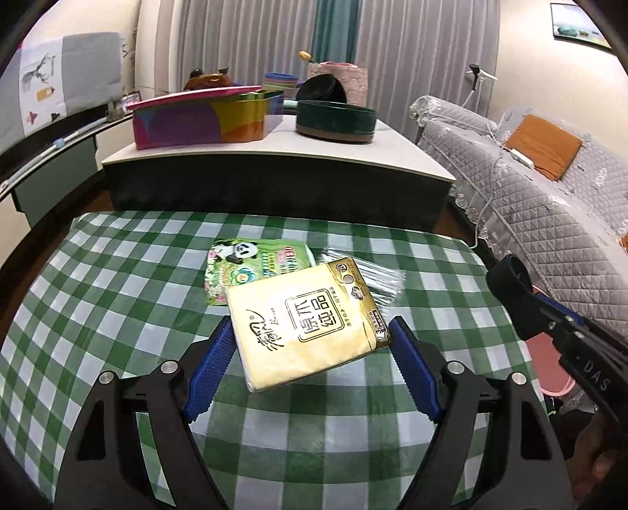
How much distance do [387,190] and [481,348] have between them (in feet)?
0.784

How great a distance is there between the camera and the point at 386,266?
290 mm

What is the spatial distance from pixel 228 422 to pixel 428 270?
0.280m

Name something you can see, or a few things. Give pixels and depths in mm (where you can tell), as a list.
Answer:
- clear plastic sleeve [373, 275]
- low white-topped counter [393, 153]: 350 mm
- green panda packet [255, 271]: 249 mm
- colourful box [204, 118]: 282 mm
- green checked table [117, 275]: 228 mm
- yellow tissue pack [306, 318]: 108 mm

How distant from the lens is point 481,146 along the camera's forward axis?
839 millimetres

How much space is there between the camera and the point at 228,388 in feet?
0.531

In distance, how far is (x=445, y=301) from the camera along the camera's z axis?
0.252 metres

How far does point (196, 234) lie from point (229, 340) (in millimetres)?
243

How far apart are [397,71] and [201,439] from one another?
2.330 m

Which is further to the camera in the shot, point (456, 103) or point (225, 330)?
point (456, 103)

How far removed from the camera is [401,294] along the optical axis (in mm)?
257

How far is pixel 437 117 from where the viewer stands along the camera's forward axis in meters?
1.290

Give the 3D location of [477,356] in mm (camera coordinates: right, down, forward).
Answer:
(171, 105, 195)

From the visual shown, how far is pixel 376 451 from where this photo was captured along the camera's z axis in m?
0.131

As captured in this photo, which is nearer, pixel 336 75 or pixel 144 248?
pixel 144 248

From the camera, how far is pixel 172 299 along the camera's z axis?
0.218 meters

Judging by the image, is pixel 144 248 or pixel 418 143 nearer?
pixel 144 248

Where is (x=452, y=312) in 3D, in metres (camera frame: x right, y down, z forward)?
(0.159, 0.065, 0.239)
